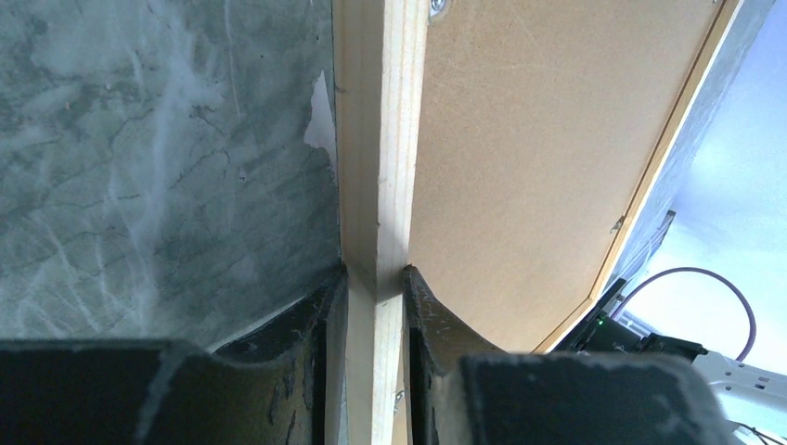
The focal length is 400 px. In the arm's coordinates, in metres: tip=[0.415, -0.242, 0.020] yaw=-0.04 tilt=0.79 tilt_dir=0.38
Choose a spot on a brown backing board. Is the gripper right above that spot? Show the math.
Brown backing board: at (556, 74)
Spot straight below the gripper: (376, 271)
Gap right in the picture ≈ 0.113 m
Gap up in the picture ≈ 0.053 m
Picture right, in the arm's axes = (cos(yaw), sin(yaw)) = (cos(-0.04), sin(-0.04)) = (0.999, -0.040)
Picture up, in the arm's axes = (-sin(yaw), cos(yaw)) = (0.040, 0.999)
Move = gap right × picture right + gap up × picture up = 0.113 × (0.999, -0.040) + 0.053 × (0.040, 0.999) = (0.115, 0.048) m
Target = tip + move = (0.415, -0.242) + (0.115, 0.048) = (0.530, -0.194) m
Distance to move = √(0.115² + 0.048²) = 0.125 m
Lined up (within 0.02 m)? 0.125 ≥ 0.02, so no
